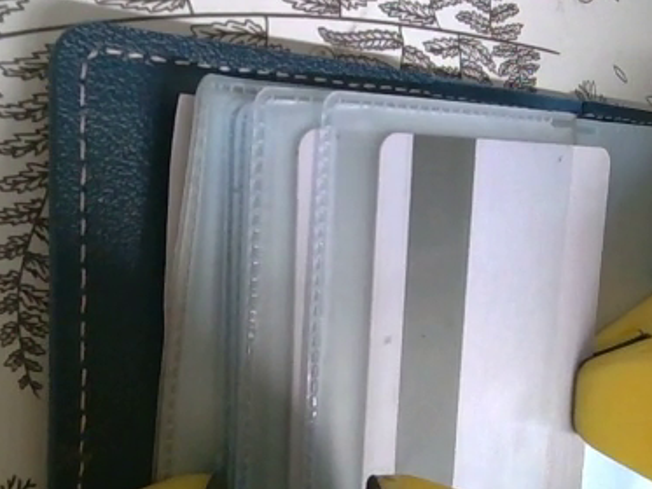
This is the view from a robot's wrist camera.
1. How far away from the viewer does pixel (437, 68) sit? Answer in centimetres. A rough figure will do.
About 12 cm
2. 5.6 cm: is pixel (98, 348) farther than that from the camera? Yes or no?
Yes
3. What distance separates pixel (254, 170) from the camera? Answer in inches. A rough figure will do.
About 3 in
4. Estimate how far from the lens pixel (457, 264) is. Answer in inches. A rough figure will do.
About 4 in
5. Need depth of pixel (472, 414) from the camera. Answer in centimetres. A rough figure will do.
About 11 cm
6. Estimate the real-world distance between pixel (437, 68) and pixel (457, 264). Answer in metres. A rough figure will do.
About 0.03 m
